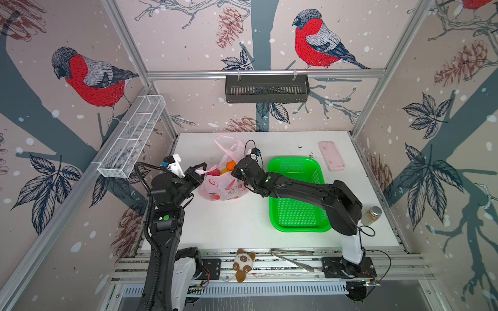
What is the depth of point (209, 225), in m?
0.90
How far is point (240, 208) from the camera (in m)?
0.92
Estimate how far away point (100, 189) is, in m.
0.70
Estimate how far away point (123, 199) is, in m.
0.81
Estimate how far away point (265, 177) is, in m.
0.70
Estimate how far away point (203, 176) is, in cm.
68.8
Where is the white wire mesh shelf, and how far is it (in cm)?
(127, 142), 77.9 cm
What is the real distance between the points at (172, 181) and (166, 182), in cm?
1.9
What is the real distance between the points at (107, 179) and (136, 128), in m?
0.24
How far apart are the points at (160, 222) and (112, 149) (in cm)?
38.0
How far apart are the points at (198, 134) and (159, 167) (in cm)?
65.0
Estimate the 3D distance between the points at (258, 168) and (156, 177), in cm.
32.6
